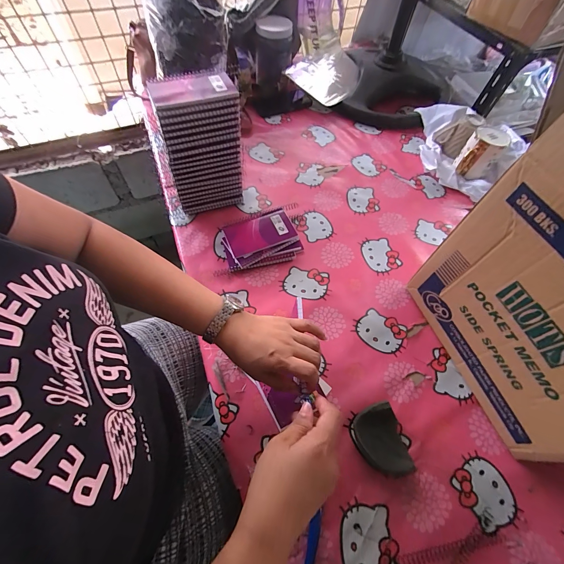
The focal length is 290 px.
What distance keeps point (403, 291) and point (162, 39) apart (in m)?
0.735

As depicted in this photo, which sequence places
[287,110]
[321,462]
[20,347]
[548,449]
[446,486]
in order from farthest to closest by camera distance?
[287,110] > [446,486] > [548,449] > [321,462] > [20,347]

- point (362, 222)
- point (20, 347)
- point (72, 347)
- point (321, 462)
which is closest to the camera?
point (20, 347)

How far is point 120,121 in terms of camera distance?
0.970 m

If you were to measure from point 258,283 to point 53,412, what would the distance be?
0.376 meters

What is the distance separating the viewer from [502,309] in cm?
38.4

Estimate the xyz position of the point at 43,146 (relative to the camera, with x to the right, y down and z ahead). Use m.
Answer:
(-0.769, -0.436, 0.929)

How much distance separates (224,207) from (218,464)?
478 mm

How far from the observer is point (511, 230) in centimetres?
34.1

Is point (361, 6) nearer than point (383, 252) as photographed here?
No

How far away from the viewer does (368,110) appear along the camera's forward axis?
799 mm

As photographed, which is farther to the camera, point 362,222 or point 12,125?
point 12,125

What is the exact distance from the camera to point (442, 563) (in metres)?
0.356

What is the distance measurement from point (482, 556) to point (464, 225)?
42.3 centimetres

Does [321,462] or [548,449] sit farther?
[548,449]

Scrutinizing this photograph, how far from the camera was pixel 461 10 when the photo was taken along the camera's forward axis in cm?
83.5

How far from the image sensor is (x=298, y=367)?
0.334 metres

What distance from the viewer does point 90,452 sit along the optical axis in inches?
7.82

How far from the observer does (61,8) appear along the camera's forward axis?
70.4cm

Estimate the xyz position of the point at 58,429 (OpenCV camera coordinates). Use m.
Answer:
(-0.147, 0.097, 0.189)

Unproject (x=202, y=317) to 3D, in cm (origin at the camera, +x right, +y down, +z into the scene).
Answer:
(-10.0, 4.4, 36.1)

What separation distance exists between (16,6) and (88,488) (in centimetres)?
104.6

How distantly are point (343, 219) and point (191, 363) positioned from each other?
43.2cm
